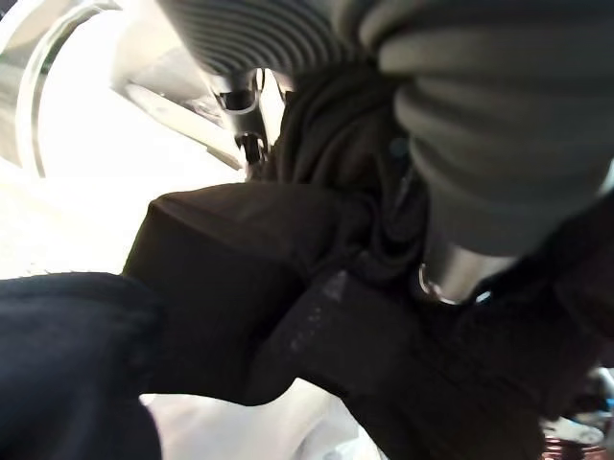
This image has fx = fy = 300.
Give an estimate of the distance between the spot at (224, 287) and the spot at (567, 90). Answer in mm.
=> 88 mm
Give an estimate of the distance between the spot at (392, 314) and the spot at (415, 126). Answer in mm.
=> 59 mm
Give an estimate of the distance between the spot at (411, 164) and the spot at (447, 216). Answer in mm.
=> 22 mm
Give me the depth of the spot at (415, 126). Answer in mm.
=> 57 mm
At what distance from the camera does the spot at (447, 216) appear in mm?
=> 67 mm
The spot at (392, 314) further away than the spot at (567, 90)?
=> Yes
